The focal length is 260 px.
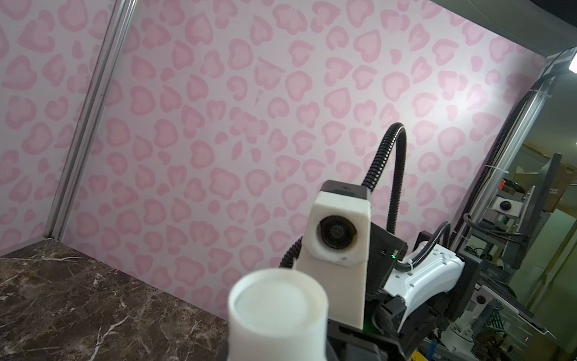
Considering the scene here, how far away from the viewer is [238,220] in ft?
2.394

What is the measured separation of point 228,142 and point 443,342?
126.1 centimetres

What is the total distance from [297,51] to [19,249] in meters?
0.803

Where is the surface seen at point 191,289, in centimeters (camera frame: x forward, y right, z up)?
(73.7, -28.8, -30.0)

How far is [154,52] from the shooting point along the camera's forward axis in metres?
0.672

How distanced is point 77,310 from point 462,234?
0.917 metres

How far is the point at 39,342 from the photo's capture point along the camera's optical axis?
1.320 ft

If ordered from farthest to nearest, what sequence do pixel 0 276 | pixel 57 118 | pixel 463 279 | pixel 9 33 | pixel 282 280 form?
pixel 57 118 > pixel 0 276 > pixel 9 33 > pixel 463 279 > pixel 282 280

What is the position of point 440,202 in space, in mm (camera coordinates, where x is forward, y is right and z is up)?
(748, 419, -59)

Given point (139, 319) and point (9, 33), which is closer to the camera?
point (9, 33)

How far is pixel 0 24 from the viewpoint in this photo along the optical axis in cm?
41.8

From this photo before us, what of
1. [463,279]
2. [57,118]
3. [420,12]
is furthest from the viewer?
[420,12]

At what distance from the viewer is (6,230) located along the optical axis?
0.550m

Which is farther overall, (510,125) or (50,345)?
(510,125)

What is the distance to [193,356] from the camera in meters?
0.527

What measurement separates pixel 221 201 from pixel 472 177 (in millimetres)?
696

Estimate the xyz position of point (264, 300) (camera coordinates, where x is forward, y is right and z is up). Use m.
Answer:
(0.060, -0.006, -0.026)

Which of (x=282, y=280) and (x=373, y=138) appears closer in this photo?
(x=282, y=280)

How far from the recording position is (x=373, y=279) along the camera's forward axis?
0.226 meters

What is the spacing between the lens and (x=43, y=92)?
52.8cm

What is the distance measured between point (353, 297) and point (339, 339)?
2.6 cm

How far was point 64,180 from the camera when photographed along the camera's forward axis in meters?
0.654

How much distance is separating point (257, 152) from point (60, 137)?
1.573ft
